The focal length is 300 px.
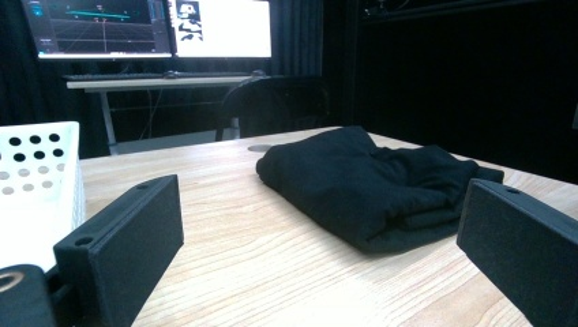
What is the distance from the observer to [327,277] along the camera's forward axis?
0.663 feet

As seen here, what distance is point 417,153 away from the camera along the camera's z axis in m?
0.302

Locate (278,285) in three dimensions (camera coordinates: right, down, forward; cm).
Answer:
(-0.7, 8.0, 19.5)

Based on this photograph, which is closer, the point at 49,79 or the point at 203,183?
the point at 203,183

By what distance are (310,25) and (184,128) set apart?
1.208m

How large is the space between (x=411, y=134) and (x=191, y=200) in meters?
1.124

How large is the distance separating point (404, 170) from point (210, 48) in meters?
1.755

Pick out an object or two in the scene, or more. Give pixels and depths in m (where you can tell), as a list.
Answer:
- basket (38, 184): 0.294 m
- cloth (371, 180)

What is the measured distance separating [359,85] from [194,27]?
1.004 meters

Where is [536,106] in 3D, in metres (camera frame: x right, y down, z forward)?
(0.690, -0.159, 0.819)

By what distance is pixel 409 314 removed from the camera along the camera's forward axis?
17.2 cm

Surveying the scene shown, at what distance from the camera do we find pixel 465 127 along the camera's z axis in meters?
1.010

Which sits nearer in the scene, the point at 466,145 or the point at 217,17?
the point at 466,145

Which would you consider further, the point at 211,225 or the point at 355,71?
the point at 355,71

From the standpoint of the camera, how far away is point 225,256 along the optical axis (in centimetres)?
22.4

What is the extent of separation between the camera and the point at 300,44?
89.31 inches

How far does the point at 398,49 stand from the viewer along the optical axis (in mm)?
1264

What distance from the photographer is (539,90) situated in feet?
2.653
